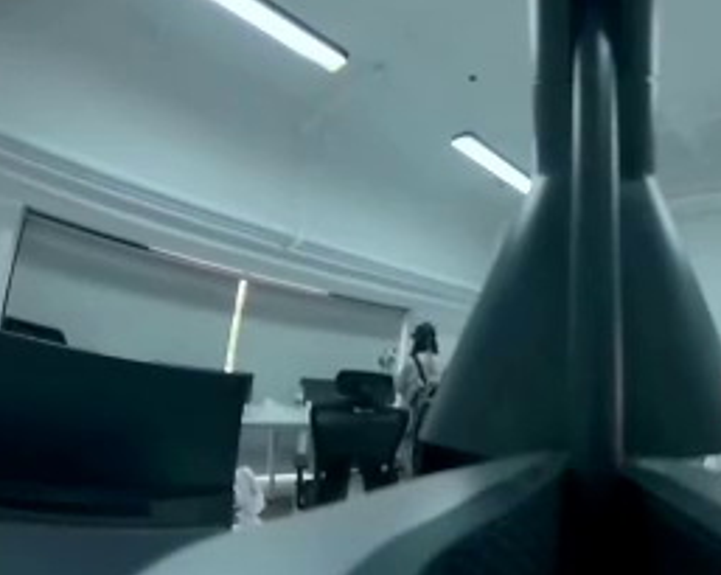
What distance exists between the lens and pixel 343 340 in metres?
4.505

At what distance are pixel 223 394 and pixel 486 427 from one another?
831 mm

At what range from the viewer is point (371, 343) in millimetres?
4667

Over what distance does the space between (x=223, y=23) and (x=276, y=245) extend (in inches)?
70.05

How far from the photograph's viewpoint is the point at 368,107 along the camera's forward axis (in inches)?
152.79

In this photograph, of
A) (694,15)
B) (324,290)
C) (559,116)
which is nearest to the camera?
(559,116)

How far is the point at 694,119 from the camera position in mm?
2671

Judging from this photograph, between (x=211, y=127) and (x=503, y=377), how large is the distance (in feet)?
12.834

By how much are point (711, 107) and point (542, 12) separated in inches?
153.58

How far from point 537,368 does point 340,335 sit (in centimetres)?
442.0

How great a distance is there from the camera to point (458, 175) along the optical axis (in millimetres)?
4662

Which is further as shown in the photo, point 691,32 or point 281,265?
point 281,265

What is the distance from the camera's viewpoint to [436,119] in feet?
12.501

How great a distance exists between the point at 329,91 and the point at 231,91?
827 mm

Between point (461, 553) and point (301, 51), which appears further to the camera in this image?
point (301, 51)

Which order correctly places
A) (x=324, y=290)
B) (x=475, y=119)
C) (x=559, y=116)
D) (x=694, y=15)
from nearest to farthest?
(x=559, y=116), (x=694, y=15), (x=475, y=119), (x=324, y=290)

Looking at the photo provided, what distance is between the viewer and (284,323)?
4204 millimetres

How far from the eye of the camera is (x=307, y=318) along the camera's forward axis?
4.333 metres

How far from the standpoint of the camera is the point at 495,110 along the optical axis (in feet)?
11.467

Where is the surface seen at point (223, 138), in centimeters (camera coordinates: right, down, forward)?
(-117.3, -116.1, 363.7)

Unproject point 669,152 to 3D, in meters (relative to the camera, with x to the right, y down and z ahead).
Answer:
(2.861, -1.354, 3.195)

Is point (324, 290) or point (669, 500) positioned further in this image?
point (324, 290)

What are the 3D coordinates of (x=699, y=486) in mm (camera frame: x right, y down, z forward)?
(67, 47, 66)
